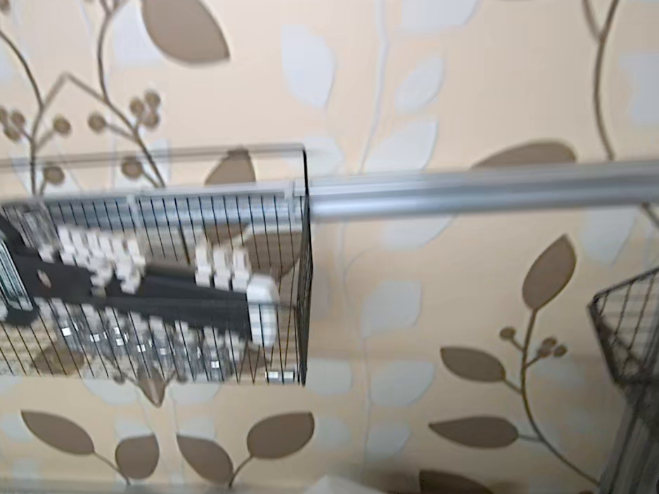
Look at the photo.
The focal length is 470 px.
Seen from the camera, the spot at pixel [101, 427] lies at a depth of 0.609 m.
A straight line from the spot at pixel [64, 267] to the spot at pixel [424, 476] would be 0.509 m long.
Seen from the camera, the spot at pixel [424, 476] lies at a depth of 0.634 m.
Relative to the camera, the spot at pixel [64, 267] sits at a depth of 0.391 m.
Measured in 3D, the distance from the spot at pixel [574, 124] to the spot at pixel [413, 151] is 0.139 m.
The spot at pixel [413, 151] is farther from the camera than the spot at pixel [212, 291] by 0.078 m.
